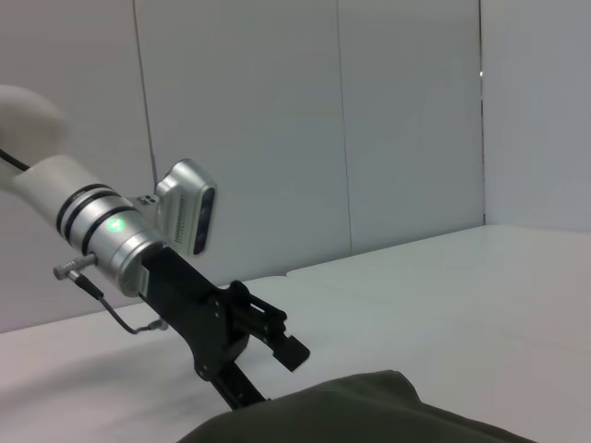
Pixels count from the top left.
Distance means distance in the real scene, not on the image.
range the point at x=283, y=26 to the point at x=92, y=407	28.0 in
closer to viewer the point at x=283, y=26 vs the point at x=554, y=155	the point at x=283, y=26
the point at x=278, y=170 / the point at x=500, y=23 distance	24.9 in
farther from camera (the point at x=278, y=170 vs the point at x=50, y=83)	the point at x=278, y=170
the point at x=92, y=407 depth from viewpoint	20.5 in
